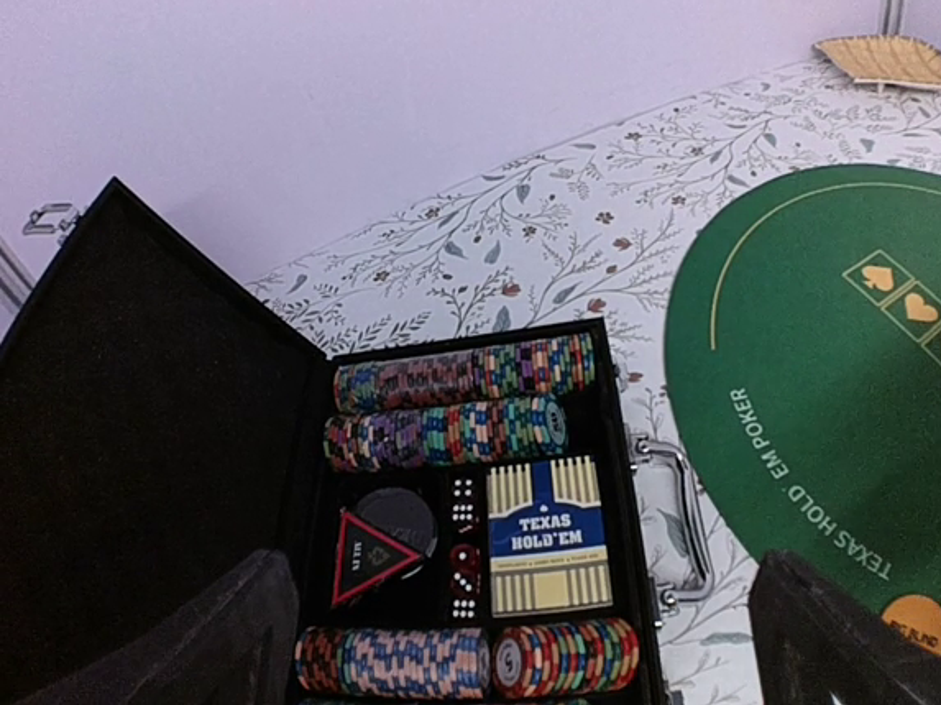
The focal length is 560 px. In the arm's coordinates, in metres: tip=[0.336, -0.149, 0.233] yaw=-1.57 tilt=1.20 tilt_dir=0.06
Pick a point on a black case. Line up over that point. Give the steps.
Black case: at (166, 406)
Spot straight below the gripper: (580, 675)
Gap right in the image ~ -0.218 m
Gap up in the image ~ 0.116 m
Image right, in the arm's axes = (cos(yaw), sin(yaw)) = (cos(-1.57), sin(-1.57)) = (0.001, -1.000)
Image up, in the arm's axes = (-sin(yaw), cos(yaw)) = (1.000, 0.001)
Move = gap right * image right + gap up * image up = -0.218 * (0.001, -1.000) + 0.116 * (1.000, 0.001) = (0.116, 0.218) m
Goal = tip + move = (0.336, -0.149) + (0.116, 0.218) = (0.452, 0.069) m
Distance to move = sqrt(0.116**2 + 0.218**2) = 0.247 m
Lined up already (within 0.02 m)? 0.247 >= 0.02, so no
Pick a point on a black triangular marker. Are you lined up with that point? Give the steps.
Black triangular marker: at (370, 557)
Spot straight below the gripper: (580, 675)
Gap right in the image ~ -0.122 m
Gap up in the image ~ 0.070 m
Image right, in the arm's axes = (cos(yaw), sin(yaw)) = (cos(-1.57), sin(-1.57)) = (0.001, -1.000)
Image up, in the arm's axes = (-sin(yaw), cos(yaw)) = (1.000, 0.001)
Move = gap right * image right + gap up * image up = -0.122 * (0.001, -1.000) + 0.070 * (1.000, 0.001) = (0.070, 0.122) m
Goal = tip + move = (0.336, -0.149) + (0.070, 0.122) = (0.406, -0.027) m
Distance to move = sqrt(0.070**2 + 0.122**2) = 0.141 m
Lined up (within 0.02 m)? 0.141 >= 0.02, so no
